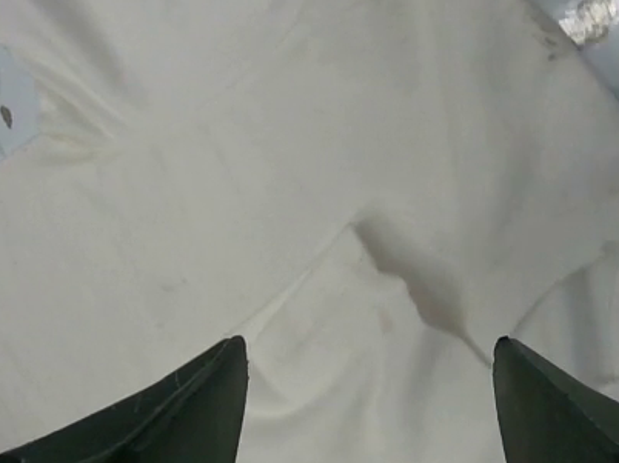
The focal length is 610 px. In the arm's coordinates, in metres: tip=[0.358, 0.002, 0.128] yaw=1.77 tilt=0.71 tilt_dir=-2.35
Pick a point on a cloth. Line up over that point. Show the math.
Cloth: pixel (319, 143)
Where the gripper would land: (492, 246)
Error right in the image: about -0.078 m
Error up in the image: about 0.038 m
Image right, in the arm's axes = (cos(yaw), sin(yaw)) = (cos(1.77), sin(1.77)) = (-0.198, 0.980)
Image up, in the arm's axes = (-sin(yaw), cos(yaw)) = (-0.980, -0.198)
Move = error right * image right + error up * image up = -0.078 * (-0.198, 0.980) + 0.038 * (-0.980, -0.198) = (-0.022, -0.084) m
Target = tip + move = (0.358, 0.002) + (-0.022, -0.084) = (0.336, -0.082) m
Distance to move = sqrt((-0.022)^2 + (-0.084)^2) = 0.087 m
Already lined up (within 0.02 m)? 0.087 >= 0.02, so no
